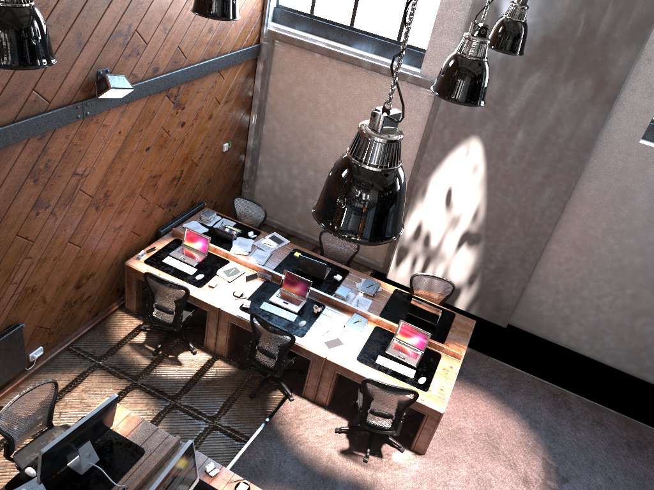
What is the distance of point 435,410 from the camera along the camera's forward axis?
233 inches

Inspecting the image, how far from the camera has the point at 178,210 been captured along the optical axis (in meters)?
7.81

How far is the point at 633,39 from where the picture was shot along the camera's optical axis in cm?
604

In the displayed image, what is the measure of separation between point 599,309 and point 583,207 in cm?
156

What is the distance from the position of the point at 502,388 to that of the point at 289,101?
5026mm

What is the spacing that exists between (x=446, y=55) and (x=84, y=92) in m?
4.35

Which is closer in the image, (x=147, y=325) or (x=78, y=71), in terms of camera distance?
(x=78, y=71)

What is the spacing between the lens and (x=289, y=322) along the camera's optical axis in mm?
6566

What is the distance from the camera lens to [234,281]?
22.9ft

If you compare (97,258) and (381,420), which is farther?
(97,258)

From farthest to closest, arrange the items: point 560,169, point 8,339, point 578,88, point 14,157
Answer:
point 560,169 → point 578,88 → point 8,339 → point 14,157

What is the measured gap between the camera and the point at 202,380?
6.57 meters

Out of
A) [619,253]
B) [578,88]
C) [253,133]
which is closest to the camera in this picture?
[578,88]

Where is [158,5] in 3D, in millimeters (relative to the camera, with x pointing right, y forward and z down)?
(-1743, 5867, -2484)

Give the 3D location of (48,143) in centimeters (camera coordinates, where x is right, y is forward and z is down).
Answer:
(-257, 522, -93)

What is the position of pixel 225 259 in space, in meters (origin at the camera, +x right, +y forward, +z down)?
(-1.31, 7.31, 0.19)

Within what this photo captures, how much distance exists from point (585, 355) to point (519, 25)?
4897 mm

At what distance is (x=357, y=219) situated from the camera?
8.30 feet

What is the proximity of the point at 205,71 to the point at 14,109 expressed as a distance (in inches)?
108

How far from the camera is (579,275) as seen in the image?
7.80m

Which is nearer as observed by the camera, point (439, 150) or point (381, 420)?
point (381, 420)

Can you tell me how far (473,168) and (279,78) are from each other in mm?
3125

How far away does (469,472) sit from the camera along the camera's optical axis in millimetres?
6220
